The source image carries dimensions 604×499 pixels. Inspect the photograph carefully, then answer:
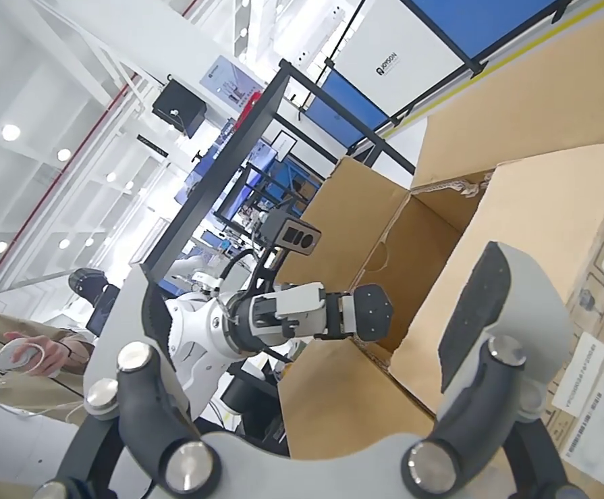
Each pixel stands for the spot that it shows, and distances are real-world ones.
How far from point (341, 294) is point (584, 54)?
1.037 feet

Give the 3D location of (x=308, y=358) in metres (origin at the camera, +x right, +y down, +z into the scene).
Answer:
(0.008, 0.150, 0.456)

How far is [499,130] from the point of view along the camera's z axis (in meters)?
0.320

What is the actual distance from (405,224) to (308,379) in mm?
265

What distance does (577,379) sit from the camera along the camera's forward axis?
189 mm

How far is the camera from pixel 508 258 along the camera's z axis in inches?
3.25

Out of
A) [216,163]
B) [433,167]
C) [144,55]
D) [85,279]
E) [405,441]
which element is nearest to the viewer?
[405,441]

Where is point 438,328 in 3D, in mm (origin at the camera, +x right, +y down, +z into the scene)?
(111, 66, 265)

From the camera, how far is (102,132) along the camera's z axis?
4.687 metres

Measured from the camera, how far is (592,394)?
0.193 m

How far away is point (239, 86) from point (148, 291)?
4.202m

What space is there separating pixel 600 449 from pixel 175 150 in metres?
5.349

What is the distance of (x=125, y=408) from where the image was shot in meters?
0.072

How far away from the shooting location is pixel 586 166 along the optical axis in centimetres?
21.0

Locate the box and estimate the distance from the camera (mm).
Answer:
(580, 252), 187 mm

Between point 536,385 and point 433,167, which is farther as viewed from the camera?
point 433,167

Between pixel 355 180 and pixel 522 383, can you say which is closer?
pixel 522 383

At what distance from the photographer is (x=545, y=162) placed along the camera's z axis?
0.249 m
